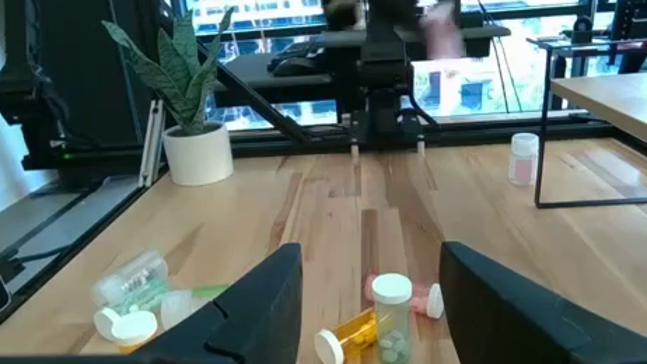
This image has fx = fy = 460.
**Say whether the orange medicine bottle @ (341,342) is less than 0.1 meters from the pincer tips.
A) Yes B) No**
B

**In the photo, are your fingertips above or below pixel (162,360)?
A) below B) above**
B

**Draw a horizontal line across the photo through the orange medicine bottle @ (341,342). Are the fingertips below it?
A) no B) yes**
A

